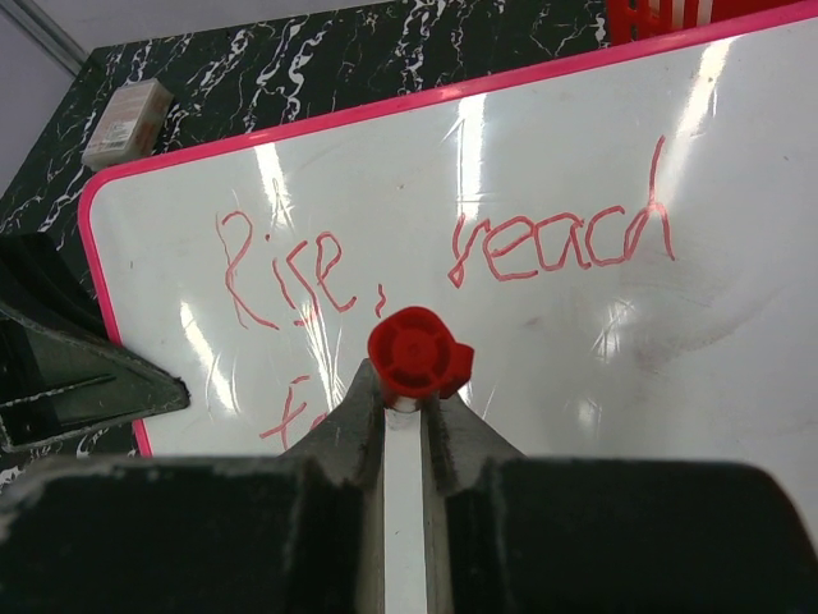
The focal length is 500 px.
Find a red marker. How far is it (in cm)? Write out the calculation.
Location: (418, 361)
Edges: (405, 308), (434, 391)
Apparent size = √((434 - 405)² + (391 - 308)²) = 88 px
True size ≈ 1.5 cm
Distance from the camera = focal length · true size / apparent size = 500 · 1.5 / 88 = 8.5 cm
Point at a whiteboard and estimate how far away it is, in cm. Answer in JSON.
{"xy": [603, 216], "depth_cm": 19.5}
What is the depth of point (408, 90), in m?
0.480
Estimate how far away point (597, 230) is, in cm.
19.6
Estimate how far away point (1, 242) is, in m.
0.250
